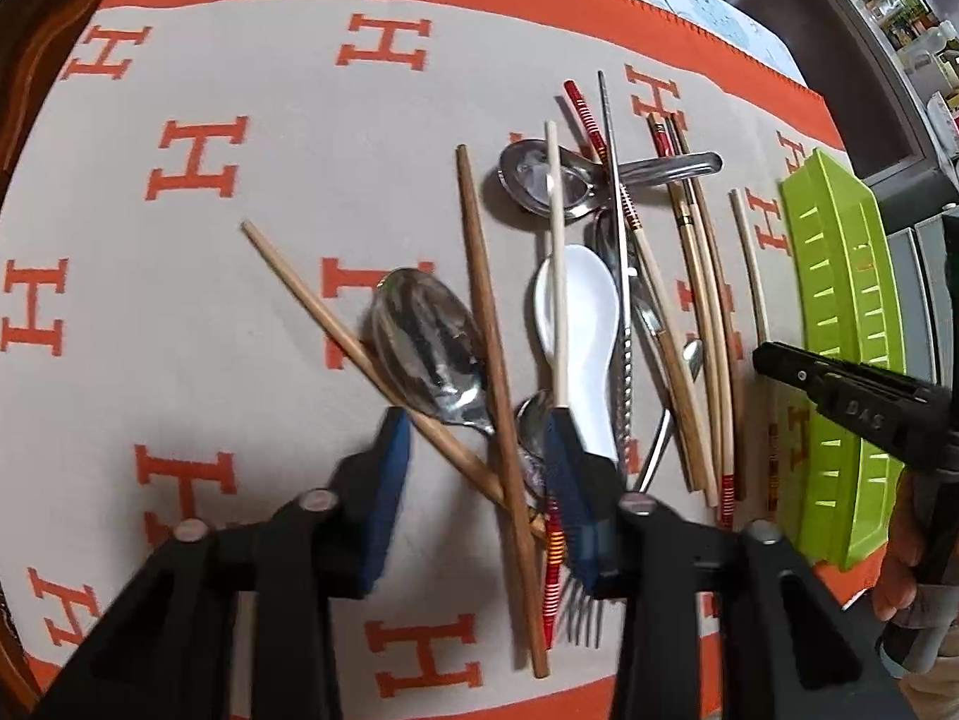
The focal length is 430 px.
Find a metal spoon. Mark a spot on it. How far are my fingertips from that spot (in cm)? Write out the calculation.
Where the fingertips would meet: pixel (471, 423), depth ≈ 13.1 cm
Metal spoon: pixel (429, 340), depth ≈ 15.1 cm
Ahead = object depth - fingertip depth = 15.1 - 13.1 = 2.0 cm
Right of the fingertips ≈ -1.4 cm
Down from the fingertips ≈ -2.4 cm
Straight-line distance = √(ahead² + right² + down²) = √(2.0² + (-1.4)² + (-2.4)²) = 3.4 cm
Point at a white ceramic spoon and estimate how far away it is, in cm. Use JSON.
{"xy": [579, 327], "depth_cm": 18.2}
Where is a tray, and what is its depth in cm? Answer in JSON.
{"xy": [840, 327], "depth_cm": 21.1}
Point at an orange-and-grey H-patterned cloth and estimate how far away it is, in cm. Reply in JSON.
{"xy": [206, 66], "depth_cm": 16.9}
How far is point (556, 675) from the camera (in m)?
0.151
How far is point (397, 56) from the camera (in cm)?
19.8
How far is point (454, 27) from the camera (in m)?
0.213
